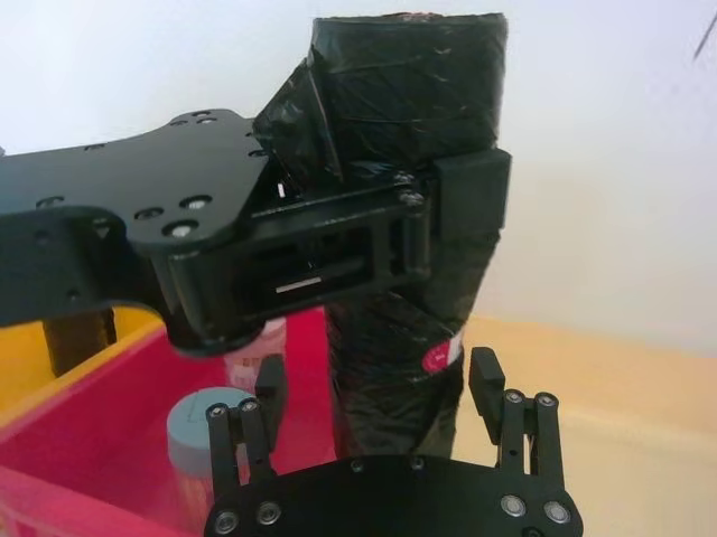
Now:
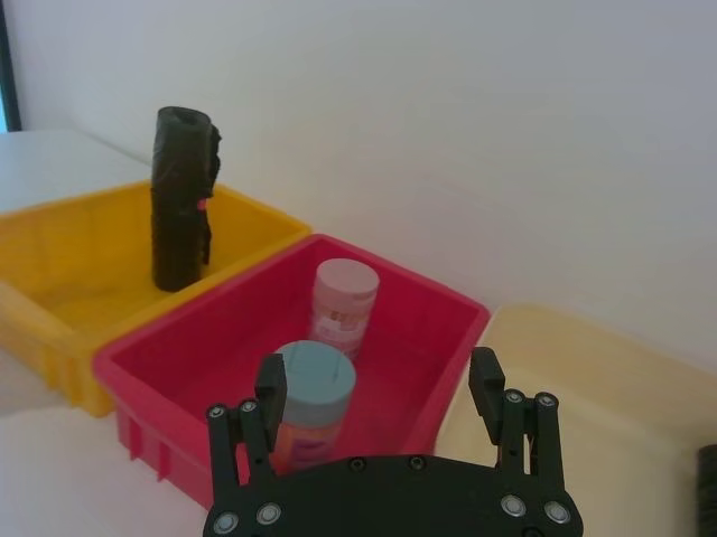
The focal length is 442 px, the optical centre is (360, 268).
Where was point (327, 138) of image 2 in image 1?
hidden
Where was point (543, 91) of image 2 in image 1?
hidden
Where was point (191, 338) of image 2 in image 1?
[90, 418]
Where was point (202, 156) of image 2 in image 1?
hidden
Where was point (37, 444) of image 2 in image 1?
out of view
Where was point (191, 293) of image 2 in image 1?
[84, 370]
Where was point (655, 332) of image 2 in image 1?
[560, 312]
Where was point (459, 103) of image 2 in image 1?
hidden
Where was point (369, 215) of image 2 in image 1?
hidden
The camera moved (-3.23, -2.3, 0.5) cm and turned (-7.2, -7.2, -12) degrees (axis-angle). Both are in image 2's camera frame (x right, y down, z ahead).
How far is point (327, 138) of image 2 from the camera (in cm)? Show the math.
In image 1: hidden, so can't triangulate
Depth ~ 48.9 cm
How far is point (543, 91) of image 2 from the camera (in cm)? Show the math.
In image 1: hidden, so can't triangulate
Depth ~ 36.8 cm
